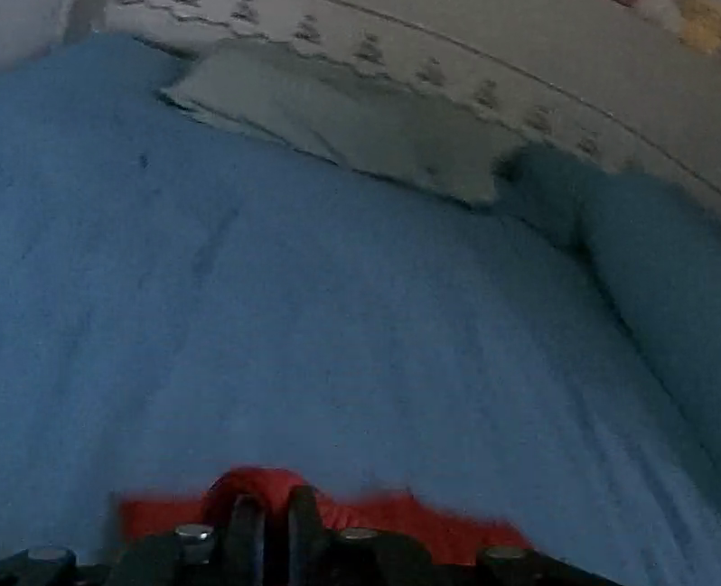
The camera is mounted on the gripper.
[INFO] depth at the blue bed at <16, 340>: 475mm.
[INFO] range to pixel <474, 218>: 1228mm.
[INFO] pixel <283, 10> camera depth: 1472mm.
